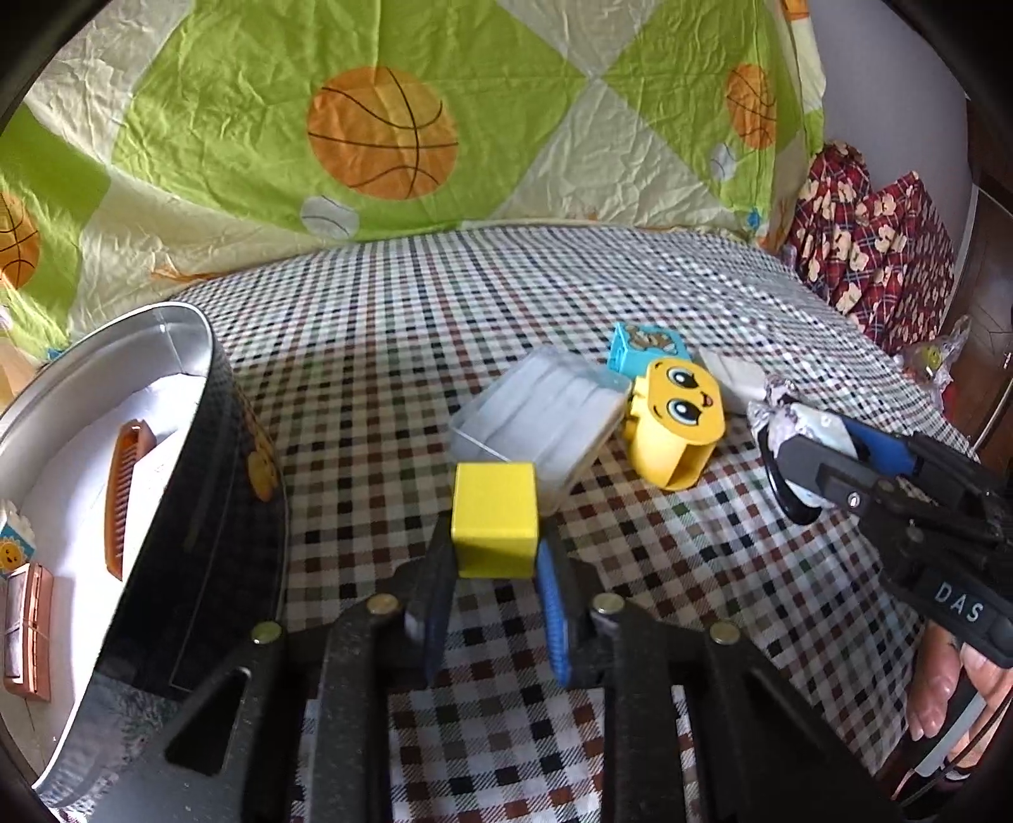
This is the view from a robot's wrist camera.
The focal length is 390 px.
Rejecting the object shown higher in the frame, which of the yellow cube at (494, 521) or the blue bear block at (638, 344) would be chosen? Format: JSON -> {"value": "the yellow cube"}
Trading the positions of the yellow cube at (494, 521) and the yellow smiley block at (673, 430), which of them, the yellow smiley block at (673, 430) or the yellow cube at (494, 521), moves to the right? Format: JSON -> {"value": "the yellow cube"}
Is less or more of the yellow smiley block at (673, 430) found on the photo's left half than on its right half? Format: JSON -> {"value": "less"}
